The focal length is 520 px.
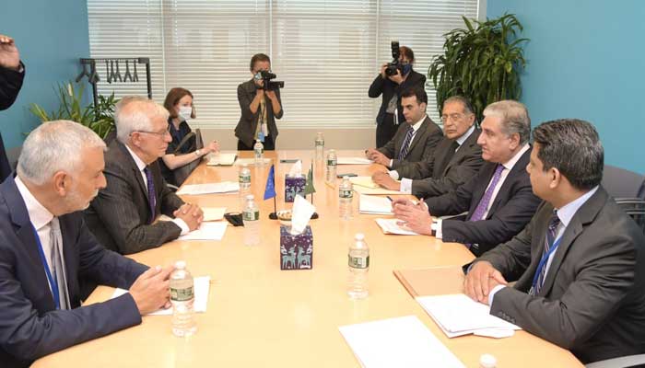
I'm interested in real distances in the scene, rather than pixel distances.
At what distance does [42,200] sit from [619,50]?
3.94 meters

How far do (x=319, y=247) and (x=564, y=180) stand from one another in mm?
1024

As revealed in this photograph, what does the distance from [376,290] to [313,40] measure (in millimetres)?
5146

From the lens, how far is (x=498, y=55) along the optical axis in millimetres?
5207

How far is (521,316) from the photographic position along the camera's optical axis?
1.55 metres

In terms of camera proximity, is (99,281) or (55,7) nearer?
(99,281)

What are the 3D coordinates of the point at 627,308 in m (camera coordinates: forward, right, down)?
(1.67, 0.97, 0.40)

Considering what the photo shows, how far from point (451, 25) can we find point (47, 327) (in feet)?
20.6

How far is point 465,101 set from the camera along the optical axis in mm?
3588

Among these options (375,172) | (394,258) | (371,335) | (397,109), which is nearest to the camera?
(371,335)

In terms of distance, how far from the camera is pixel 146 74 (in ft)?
20.9

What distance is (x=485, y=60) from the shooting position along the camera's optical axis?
525 centimetres

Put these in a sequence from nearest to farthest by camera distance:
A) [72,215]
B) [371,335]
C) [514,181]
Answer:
[371,335]
[72,215]
[514,181]

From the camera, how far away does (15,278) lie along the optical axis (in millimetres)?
1512

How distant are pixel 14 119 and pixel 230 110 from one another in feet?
8.84

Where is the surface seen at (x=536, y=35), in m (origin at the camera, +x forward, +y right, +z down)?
(5.07, 2.08, -1.44)

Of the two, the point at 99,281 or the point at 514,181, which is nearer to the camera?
the point at 99,281

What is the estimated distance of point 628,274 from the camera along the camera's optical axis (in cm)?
153

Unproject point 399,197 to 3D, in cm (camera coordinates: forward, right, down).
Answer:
(331, 49, 8)

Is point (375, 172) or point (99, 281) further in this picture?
point (375, 172)

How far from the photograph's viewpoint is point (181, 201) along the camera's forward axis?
3.02 meters

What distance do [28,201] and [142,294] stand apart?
46 centimetres

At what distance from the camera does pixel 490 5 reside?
6.18 meters
